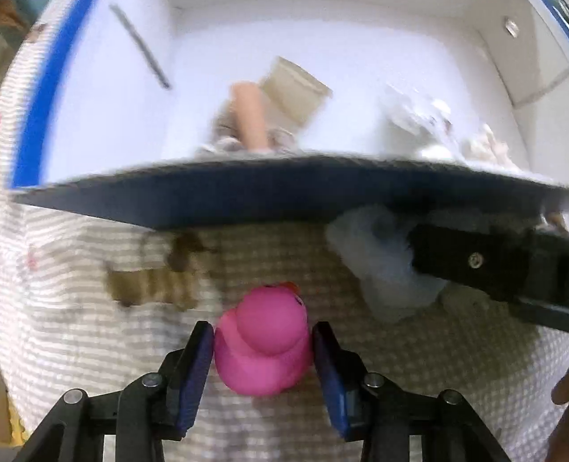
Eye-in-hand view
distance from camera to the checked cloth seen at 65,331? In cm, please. 12.8
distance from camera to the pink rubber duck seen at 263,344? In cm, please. 9.3
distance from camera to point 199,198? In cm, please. 8.0
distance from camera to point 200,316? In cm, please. 13.7
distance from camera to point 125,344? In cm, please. 12.6
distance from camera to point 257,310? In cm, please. 9.5
